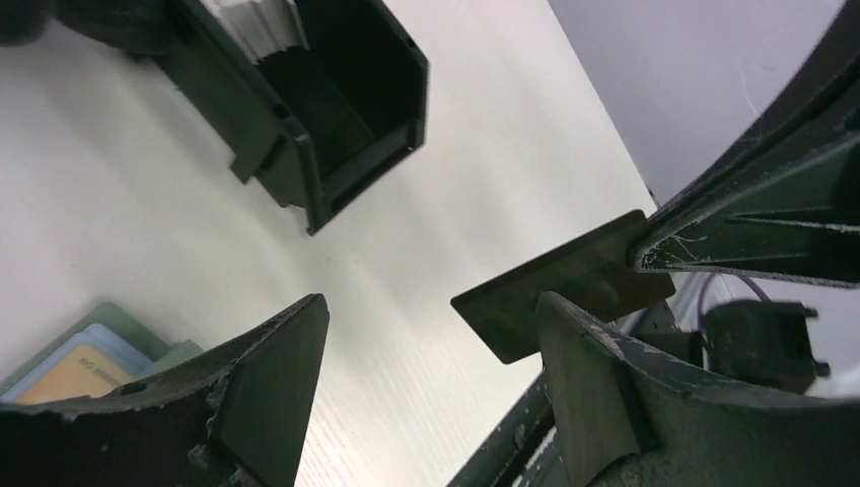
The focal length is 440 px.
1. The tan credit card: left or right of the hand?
left
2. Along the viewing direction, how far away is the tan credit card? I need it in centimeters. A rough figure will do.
19
